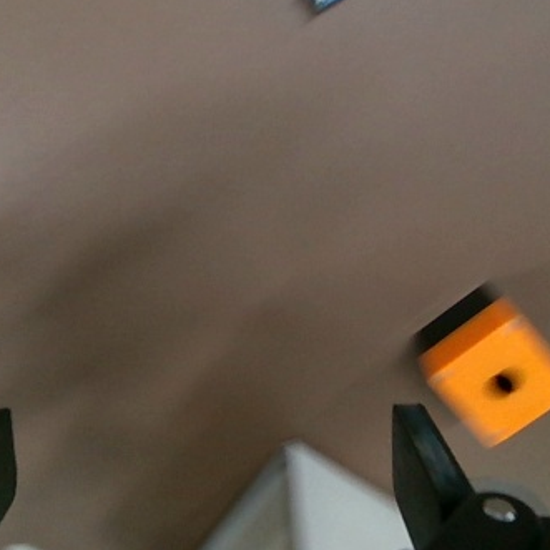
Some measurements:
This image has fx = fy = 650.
(1) tcp to the orange cube along the approach axis, how far
Solution: about 284 mm
(2) which way to nudge the arm for the orange cube, left or right
Solution: right
